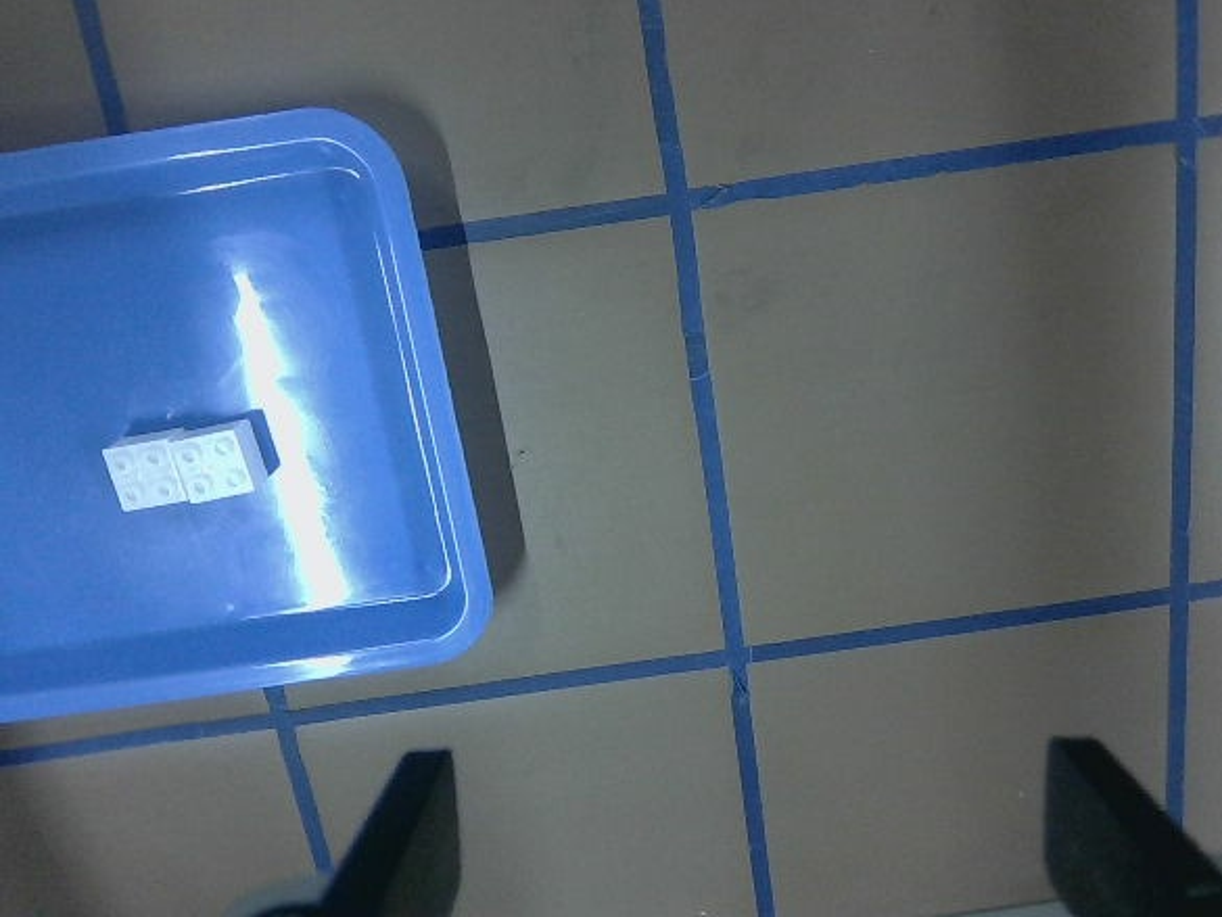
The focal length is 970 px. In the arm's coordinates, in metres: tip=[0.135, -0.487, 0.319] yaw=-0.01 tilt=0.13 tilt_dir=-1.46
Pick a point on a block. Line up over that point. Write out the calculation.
Block: pixel (220, 462)
Where the gripper would land: (688, 391)
Gap right in the image ≈ -0.221 m
Gap up in the image ≈ -0.025 m
Image right, in the arm's axes = (cos(yaw), sin(yaw)) = (cos(-0.01), sin(-0.01)) = (1.000, -0.010)
Image up, in the arm's axes = (-sin(yaw), cos(yaw)) = (0.010, 1.000)
Move = gap right * image right + gap up * image up = -0.221 * (1.000, -0.010) + (-0.025) * (0.010, 1.000) = (-0.221, -0.023) m
Target = tip + move = (0.135, -0.487) + (-0.221, -0.023) = (-0.086, -0.510) m
Distance to move = sqrt((-0.221)^2 + (-0.023)^2) = 0.222 m
Lined up already (within 0.02 m)? 0.222 >= 0.02, so no
